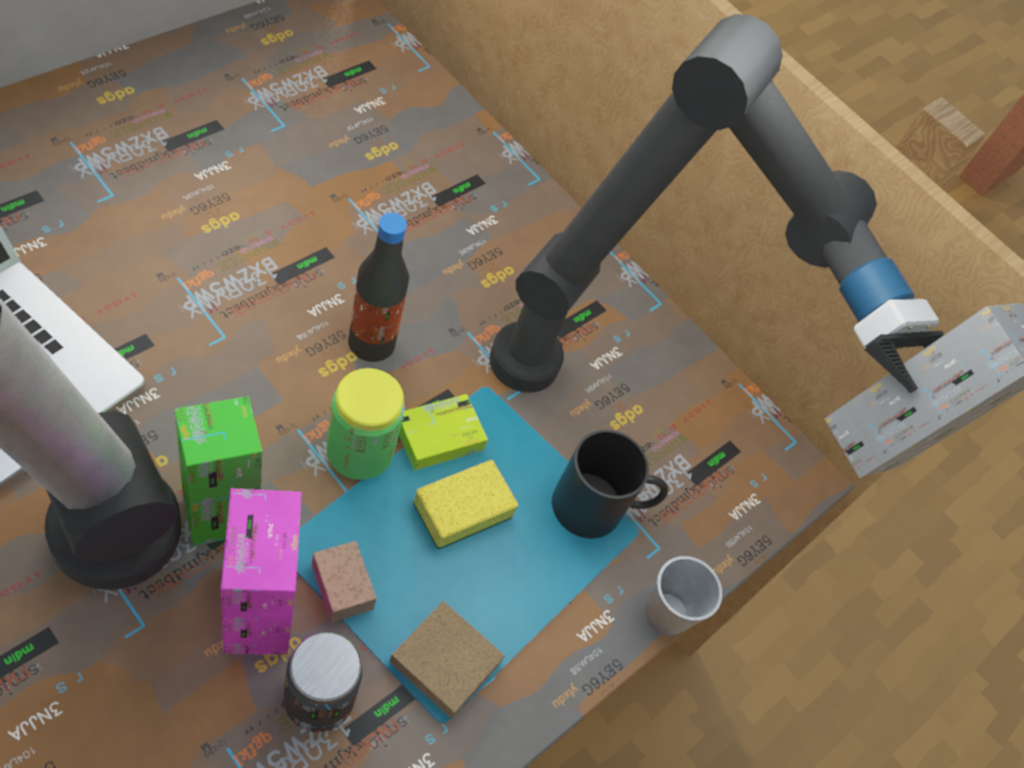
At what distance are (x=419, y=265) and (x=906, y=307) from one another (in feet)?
2.127

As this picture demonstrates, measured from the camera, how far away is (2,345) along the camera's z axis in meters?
0.786

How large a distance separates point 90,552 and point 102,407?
0.233 meters

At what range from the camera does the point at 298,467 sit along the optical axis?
126.1cm

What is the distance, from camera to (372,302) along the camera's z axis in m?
1.258

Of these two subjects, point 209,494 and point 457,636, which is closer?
point 209,494

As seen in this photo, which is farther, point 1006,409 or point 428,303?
point 1006,409

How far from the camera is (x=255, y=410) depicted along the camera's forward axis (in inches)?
50.75

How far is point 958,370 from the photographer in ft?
3.296

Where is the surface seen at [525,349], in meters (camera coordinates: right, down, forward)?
(0.017, -0.042, 1.336)

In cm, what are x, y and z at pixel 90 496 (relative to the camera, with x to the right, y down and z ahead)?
(-38.9, 10.4, 100.5)

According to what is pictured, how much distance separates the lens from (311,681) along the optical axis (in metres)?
1.028

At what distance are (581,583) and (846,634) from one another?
1.085 m

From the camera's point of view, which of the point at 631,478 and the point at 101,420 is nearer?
the point at 101,420

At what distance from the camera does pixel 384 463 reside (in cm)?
125.0

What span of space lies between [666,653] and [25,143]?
137.8 centimetres

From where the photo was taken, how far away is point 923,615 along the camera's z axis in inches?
86.40
